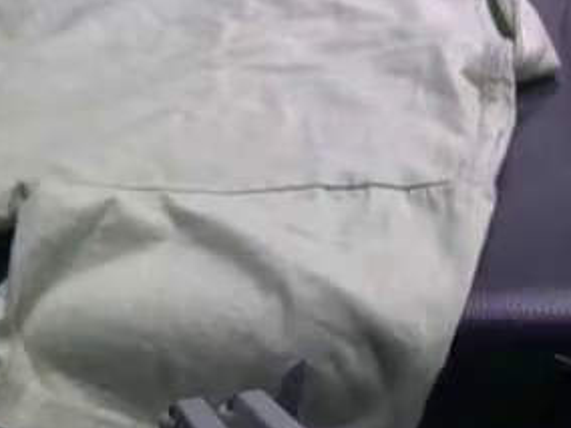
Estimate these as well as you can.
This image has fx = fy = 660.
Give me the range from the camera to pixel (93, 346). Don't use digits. Twenty-six centimetres.
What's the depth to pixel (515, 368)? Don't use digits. Twenty-three centimetres.
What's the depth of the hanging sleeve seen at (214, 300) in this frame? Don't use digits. Twenty-five centimetres.
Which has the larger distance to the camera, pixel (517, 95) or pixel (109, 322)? Pixel (517, 95).
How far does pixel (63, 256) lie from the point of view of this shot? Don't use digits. Twenty-seven centimetres.
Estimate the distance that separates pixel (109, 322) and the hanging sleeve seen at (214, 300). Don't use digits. Four centimetres.
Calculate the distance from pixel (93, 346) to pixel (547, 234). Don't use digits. Eighteen centimetres.
